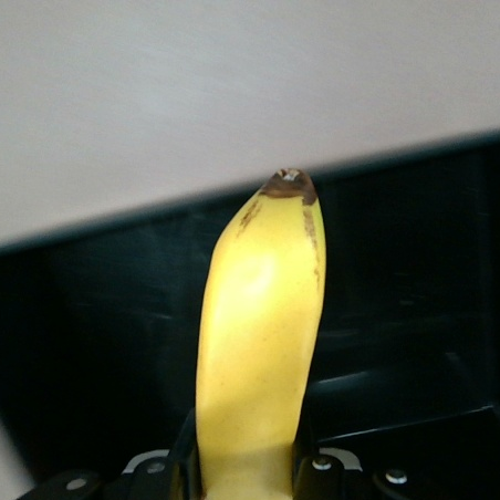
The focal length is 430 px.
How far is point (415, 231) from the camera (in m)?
0.299
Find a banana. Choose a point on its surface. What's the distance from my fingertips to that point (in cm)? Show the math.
Where the fingertips would meet: pixel (250, 432), depth ≈ 16.4 cm
Banana: pixel (263, 299), depth ≈ 12.4 cm
Ahead = object depth − fingertip depth = 12.4 − 16.4 = -4.0 cm
Right of the fingertips ≈ 0.6 cm
Down from the fingertips ≈ -5.4 cm
Straight-line distance = √(ahead² + right² + down²) = √((-4.0)² + 0.6² + (-5.4)²) = 6.7 cm
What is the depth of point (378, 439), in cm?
34.7
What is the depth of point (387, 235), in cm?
30.0
